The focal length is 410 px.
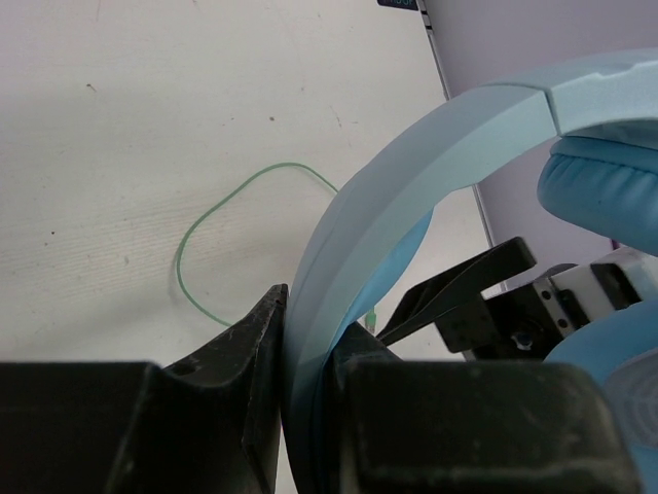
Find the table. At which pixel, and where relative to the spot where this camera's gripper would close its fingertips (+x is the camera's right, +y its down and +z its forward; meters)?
(124, 122), offset (-0.199, -0.150, 0.268)

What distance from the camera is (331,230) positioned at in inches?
3.60

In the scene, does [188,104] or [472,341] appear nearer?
[472,341]

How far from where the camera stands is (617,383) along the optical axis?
0.464 feet

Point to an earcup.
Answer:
(607, 195)

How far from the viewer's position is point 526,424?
0.031 meters

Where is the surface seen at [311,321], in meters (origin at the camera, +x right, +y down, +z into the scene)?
(-0.002, 0.015, 0.087)

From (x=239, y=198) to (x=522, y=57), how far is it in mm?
563

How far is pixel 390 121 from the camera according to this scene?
651 mm

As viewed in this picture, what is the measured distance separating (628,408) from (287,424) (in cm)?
12.2

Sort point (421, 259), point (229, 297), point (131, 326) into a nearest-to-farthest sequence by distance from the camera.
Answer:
1. point (131, 326)
2. point (229, 297)
3. point (421, 259)

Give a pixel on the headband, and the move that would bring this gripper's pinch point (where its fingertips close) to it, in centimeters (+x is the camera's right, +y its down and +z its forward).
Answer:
[411, 174], offset (2.3, -3.2, -6.9)

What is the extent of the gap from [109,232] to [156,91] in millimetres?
166

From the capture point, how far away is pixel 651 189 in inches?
3.71

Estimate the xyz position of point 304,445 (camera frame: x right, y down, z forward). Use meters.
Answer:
(-0.004, 0.046, 0.095)

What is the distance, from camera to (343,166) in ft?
1.909

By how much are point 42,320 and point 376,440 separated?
1.359ft

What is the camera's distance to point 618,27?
0.588 m

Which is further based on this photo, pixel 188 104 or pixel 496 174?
pixel 496 174

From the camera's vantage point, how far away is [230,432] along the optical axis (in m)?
0.057
